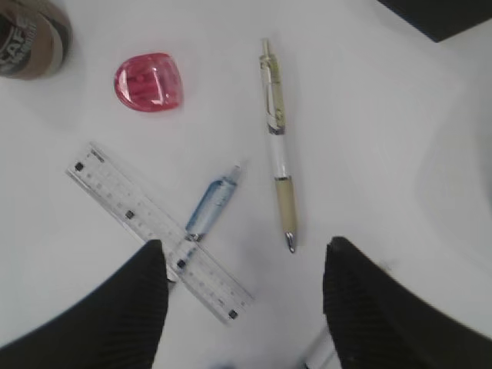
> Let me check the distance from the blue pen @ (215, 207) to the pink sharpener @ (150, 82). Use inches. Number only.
3.8
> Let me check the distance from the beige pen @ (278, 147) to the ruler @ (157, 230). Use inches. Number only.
4.3
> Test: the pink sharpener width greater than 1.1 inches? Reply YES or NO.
YES
